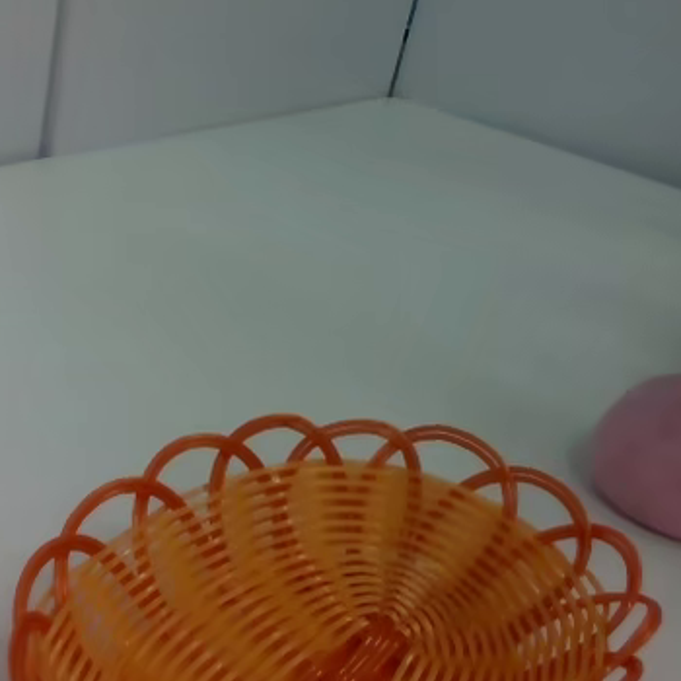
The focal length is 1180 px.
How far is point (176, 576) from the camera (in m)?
0.294
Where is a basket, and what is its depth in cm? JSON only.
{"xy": [320, 639], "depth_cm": 30.4}
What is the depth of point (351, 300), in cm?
52.4
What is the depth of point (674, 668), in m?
0.332
